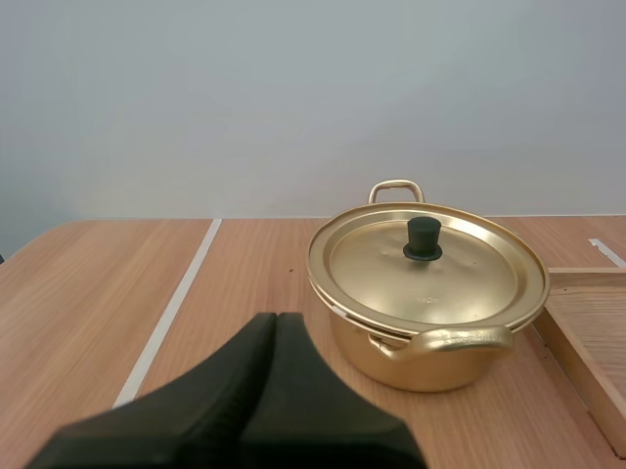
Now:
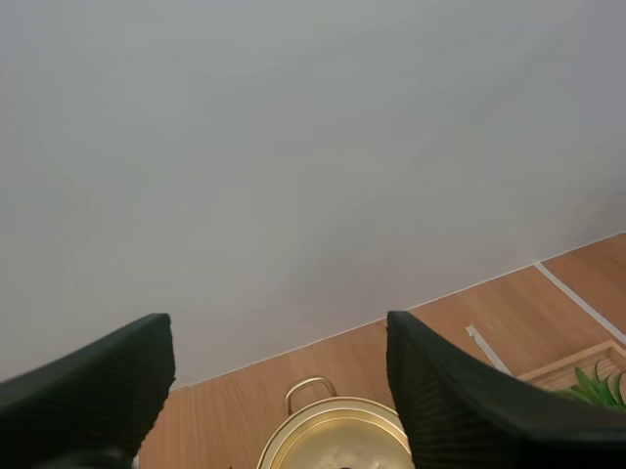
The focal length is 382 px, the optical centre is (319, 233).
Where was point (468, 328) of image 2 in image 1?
[591, 240]
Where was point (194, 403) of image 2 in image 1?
[272, 226]
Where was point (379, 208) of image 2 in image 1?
[517, 34]
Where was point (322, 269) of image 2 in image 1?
[438, 102]
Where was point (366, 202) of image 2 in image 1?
[505, 20]
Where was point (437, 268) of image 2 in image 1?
[565, 162]
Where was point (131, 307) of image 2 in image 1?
[254, 76]
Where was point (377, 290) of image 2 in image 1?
[489, 166]
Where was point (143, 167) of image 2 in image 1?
out of view
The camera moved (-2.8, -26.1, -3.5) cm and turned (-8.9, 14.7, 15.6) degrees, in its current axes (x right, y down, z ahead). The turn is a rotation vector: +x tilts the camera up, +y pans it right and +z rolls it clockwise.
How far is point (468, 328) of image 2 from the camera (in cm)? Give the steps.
Match in image 1: (591, 240)
Lens distortion: small
Without the rotation = (591, 240) rotated by (8.9, -14.7, -15.6) degrees = (454, 130)
Disparity in y = 130 − 328 = -198 px
Pixels from centre = 130 − 233 = -103 px
Depth = (focal length × move down − pixels from centre × move ahead) ÷ disparity = (382 × (-26.1) − (-103) × (-3.5)) ÷ (-198) = (-9970.2 − 360.5) ÷ (-198) = -10330.7 ÷ (-198) = 52.2 cm
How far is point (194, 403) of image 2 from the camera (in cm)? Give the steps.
Match in image 1: (272, 226)
Lens distortion: small
Without the rotation = (272, 226) rotated by (8.9, -14.7, -15.6) degrees = (158, 192)
Disparity in y = 192 − 403 = -211 px
Pixels from centre = 192 − 233 = -41 px
Depth = (focal length × move down − pixels from centre × move ahead) ÷ disparity = (382 × (-26.1) − (-41) × (-3.5)) ÷ (-211) = (-9970.2 − 143.5) ÷ (-211) = -10113.7 ÷ (-211) = 47.9 cm
